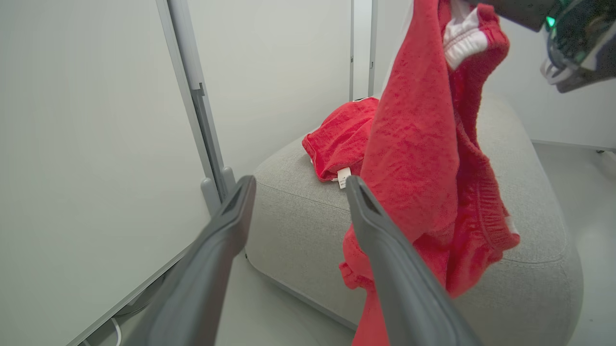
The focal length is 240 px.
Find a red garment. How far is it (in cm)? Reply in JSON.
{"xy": [341, 139], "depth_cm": 40.5}
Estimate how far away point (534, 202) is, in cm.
31.9
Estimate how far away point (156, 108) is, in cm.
53.5
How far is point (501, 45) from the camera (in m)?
0.127
